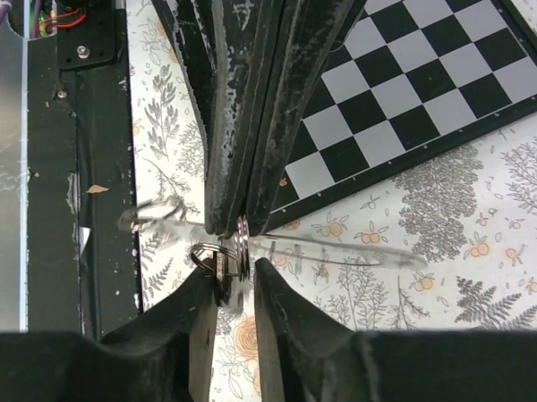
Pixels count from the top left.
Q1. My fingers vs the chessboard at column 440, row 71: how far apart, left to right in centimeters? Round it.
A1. right 19 cm

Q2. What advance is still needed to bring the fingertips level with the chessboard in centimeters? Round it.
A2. 26 cm

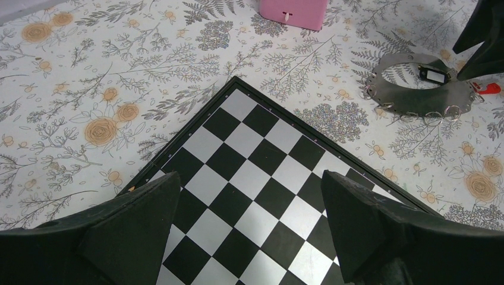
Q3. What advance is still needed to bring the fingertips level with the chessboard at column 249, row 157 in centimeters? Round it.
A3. 10 cm

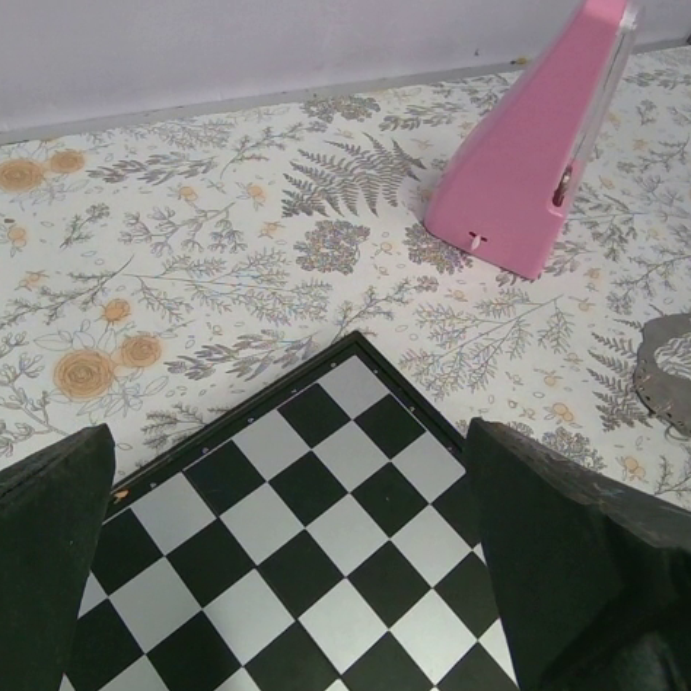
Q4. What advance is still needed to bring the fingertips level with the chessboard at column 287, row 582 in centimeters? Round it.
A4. 4 cm

